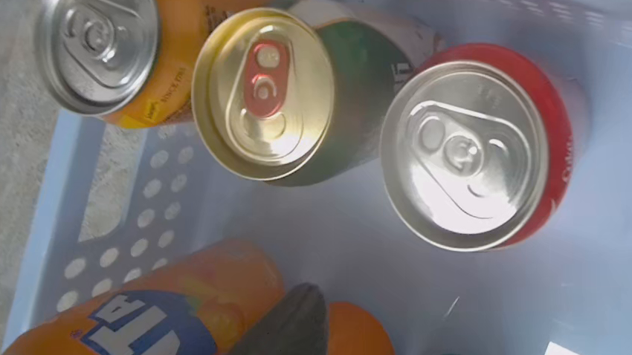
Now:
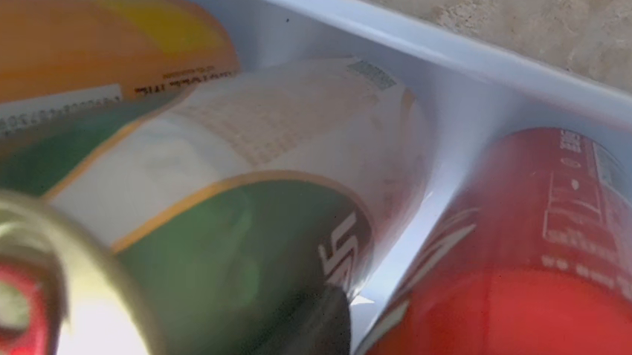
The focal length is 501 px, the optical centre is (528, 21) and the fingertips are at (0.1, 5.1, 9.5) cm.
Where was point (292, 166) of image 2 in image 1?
[378, 26]
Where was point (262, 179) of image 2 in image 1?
[365, 24]
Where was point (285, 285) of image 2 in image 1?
[377, 69]
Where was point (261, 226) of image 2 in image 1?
[367, 39]
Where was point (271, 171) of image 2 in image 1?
[369, 23]
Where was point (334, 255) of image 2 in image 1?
[398, 75]
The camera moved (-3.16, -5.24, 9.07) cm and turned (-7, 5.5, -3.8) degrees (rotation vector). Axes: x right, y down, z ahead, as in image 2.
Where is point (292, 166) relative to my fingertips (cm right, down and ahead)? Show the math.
In image 1: (378, 26)
Lens distortion: small
Corrected for the turn = (378, 26) rotated by (7, -5.5, 3.8) degrees = (325, -48)
Shift in y = -48 - 166 = -214 px
Pixels from centre = -48 - 21 = -69 px
Depth = (focal length * move down - pixels from centre * move ahead) / shift = (501 * (-5.24) - (-69) * 9.07) / (-214) = (-2625.24 - (-625.83)) / (-214) = -1999.41 / (-214) = 9.3 cm
Right of the camera ~ -4.4 cm
Down from the camera ~ 2.5 cm
Offset = (right, down, depth) - fingertips = (-4.4, 2.5, 9.3) - (0.1, 5.1, 9.5) = (-4.5, -2.6, -0.2) cm
Between the fingers? no
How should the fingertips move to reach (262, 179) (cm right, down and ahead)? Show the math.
In image 1: (365, 24)
Lens distortion: small
Corrected for the turn = (365, 24) rotated by (7, -5.5, 3.8) degrees = (311, -52)
Shift in y = -52 - 179 = -231 px
Pixels from centre = -52 - 21 = -73 px
Depth = (focal length * move down - pixels from centre * move ahead) / shift = (501 * (-5.24) - (-73) * 9.07) / (-231) = (-2625.24 - (-662.11)) / (-231) = -1963.13 / (-231) = 8.5 cm
Right of the camera ~ -4.5 cm
Down from the camera ~ 2.5 cm
Offset = (right, down, depth) - fingertips = (-4.5, 2.5, 8.5) - (0.1, 5.1, 9.5) = (-4.6, -2.6, -1.0) cm
Between the fingers? no
